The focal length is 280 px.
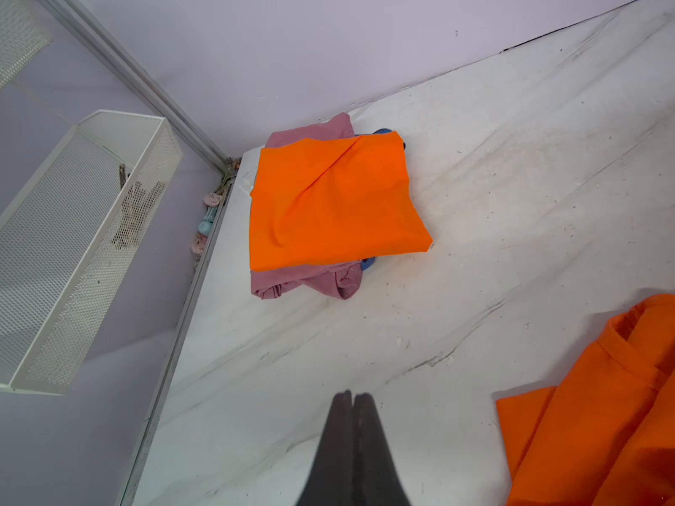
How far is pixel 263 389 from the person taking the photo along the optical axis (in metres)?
0.36

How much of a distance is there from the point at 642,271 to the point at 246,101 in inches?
24.73

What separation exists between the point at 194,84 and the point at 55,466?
1.887ft

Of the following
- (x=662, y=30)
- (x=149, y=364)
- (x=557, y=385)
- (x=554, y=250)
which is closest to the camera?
(x=557, y=385)

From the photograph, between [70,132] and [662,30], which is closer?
[662,30]

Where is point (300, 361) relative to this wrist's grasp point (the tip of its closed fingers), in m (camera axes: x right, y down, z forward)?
(-0.051, 0.074, 0.256)

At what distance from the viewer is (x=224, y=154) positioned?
0.68 metres

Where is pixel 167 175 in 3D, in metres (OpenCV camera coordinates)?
(-0.247, -0.107, 0.433)

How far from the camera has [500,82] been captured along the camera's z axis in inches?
15.92

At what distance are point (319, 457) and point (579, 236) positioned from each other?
32.4 cm

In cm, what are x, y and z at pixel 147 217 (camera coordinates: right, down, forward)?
(-25.6, -4.6, 40.6)

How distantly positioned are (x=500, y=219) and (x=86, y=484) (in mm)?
617

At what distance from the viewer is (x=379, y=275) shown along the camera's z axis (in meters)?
0.35

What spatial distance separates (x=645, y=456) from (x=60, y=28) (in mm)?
817

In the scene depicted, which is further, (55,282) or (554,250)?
(55,282)

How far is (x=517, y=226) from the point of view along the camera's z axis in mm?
302

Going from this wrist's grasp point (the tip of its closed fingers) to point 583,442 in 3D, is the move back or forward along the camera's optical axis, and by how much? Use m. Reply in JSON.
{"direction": "forward", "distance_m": 0.098}

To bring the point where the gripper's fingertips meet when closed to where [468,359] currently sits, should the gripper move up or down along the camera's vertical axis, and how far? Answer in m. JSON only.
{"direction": "down", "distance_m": 0.047}

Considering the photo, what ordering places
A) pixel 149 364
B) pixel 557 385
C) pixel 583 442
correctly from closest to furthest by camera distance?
pixel 583 442 → pixel 557 385 → pixel 149 364

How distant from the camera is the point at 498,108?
38.5 centimetres

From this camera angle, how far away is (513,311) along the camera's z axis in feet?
0.88

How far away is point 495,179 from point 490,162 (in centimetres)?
3.0

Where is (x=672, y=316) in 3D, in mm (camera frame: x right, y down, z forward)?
(254, 45, 197)

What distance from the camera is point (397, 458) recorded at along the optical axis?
10.26 inches

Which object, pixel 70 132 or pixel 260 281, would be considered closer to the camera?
pixel 260 281

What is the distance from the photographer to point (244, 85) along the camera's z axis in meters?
0.54

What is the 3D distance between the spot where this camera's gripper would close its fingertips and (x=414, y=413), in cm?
20.9
